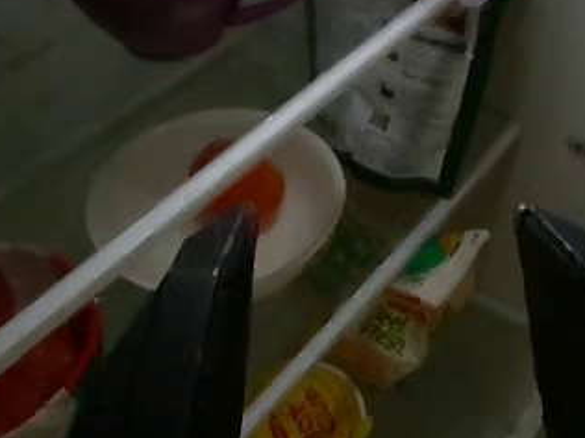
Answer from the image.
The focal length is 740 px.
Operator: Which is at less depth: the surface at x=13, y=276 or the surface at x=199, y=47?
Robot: That's the surface at x=199, y=47.
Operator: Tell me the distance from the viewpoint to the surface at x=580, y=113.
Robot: Somewhere near 21.7 in.
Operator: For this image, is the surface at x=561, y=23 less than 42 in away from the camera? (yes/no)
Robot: Yes
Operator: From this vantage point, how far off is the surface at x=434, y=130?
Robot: The camera is 19.4 in from the surface at x=434, y=130.
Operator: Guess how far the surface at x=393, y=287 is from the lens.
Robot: The camera is 19.7 in from the surface at x=393, y=287.
